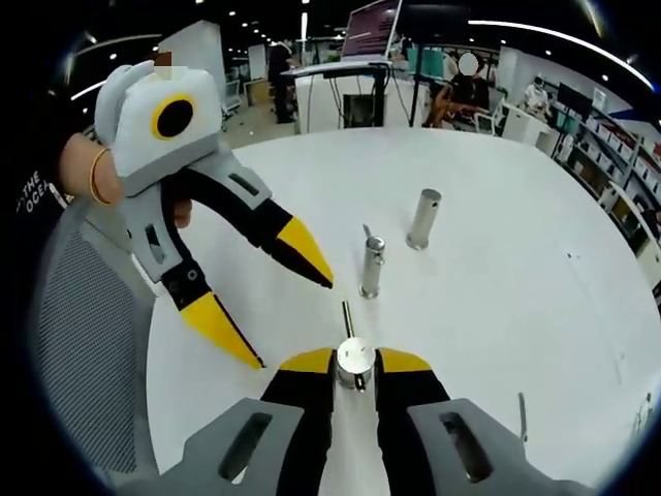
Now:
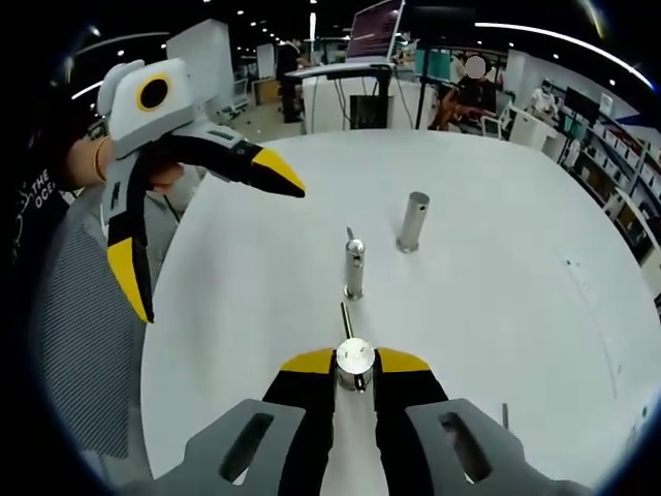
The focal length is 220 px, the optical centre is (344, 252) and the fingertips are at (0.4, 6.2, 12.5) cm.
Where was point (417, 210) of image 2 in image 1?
[429, 207]
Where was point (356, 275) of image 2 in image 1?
[374, 273]
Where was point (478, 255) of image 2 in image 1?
[486, 251]
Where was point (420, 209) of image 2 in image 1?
[433, 205]
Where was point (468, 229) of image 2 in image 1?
[475, 226]
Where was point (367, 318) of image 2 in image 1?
[377, 317]
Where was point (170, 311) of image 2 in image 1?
[173, 316]
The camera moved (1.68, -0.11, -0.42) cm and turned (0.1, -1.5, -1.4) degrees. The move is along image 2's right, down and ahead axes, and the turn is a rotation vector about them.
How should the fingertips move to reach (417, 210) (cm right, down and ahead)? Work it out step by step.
Same point in image 1: (429, 207)
Lens distortion: too large to triangulate
Depth: about 18.8 cm
Right of the camera: about 6.6 cm
Down from the camera: about -3.8 cm
Offset = (right, down, depth) - fingertips = (6.6, -3.8, 18.8) - (0.4, 6.2, 12.5) = (6.2, -10.0, 6.3) cm
Between the fingers? no
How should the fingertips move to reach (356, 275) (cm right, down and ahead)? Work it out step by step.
Same point in image 1: (374, 273)
Lens distortion: small
Corrected for the turn = (374, 273) rotated by (-0.1, 1.5, 1.4) degrees = (379, 274)
Shift in x = 379 - 356 = 23 px
Pixels from centre = 379 - 344 = 35 px
Depth = (focal length * move right - pixels from centre * move ahead) / shift = (220 * 1.68 - 35 * (-0.42)) / 23 = (369.6 - (-14.7)) / 23 = 384.3 / 23 = 16.7 cm
Right of the camera = (x - centre x) * depth / focal length = (356 - 344) * 16.7 / 220 = 0.9 cm
Down from the camera = (y - centre y) * depth / focal length = (275 - 252) * 16.7 / 220 = 1.7 cm
Offset = (right, down, depth) - fingertips = (0.9, 1.7, 16.7) - (0.4, 6.2, 12.5) = (0.5, -4.5, 4.2) cm
Between the fingers? no
